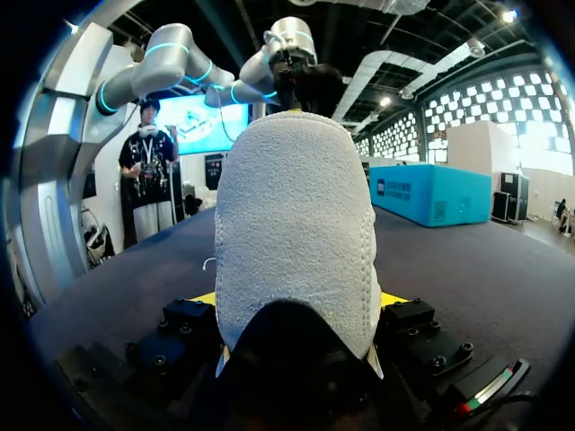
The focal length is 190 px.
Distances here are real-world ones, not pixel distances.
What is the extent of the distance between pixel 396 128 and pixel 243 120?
651.0cm

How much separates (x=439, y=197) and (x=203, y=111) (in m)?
2.02

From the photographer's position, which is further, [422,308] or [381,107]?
[381,107]

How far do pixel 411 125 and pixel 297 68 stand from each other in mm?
7294

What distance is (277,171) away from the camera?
0.197ft

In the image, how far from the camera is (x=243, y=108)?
1.62 metres

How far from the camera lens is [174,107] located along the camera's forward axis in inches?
53.39

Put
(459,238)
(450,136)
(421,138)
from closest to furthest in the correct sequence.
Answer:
(459,238) → (450,136) → (421,138)

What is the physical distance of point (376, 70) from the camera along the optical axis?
375.6 cm

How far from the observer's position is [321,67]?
8.96 inches

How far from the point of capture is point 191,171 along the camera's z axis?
3310mm

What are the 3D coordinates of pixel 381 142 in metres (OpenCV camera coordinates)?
(3.226, -3.109, 6.550)

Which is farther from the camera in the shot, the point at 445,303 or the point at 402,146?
the point at 402,146

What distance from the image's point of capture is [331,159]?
2.44 inches

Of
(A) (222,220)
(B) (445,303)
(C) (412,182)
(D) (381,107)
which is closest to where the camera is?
(A) (222,220)

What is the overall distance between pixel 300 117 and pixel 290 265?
54 millimetres

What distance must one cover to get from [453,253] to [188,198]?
3.55m

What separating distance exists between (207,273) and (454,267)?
1.035 feet

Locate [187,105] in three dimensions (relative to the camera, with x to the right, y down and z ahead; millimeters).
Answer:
(-1145, -1172, 1407)

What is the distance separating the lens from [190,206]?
300.6 cm

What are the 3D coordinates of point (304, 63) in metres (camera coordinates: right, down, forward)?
(0.007, -0.264, 0.236)

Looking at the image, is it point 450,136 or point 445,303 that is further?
point 450,136

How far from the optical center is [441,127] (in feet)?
13.80
